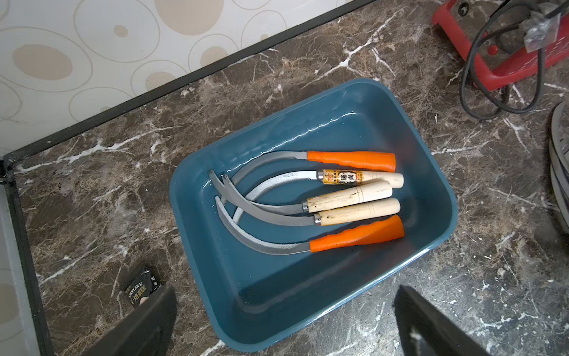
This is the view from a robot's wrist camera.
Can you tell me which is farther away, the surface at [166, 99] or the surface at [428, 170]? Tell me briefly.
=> The surface at [166, 99].
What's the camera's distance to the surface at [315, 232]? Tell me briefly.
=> Looks like 35.1 cm.
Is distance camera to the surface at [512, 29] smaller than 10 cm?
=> no
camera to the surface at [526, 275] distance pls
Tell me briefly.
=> It's roughly 35.0 cm from the lens.
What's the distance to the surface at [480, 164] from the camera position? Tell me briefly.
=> Somewhere near 38.5 cm.
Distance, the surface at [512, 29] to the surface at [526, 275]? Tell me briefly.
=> Roughly 35.2 cm in a straight line.
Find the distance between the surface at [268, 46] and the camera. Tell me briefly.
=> The surface at [268, 46] sits about 43.6 cm away.
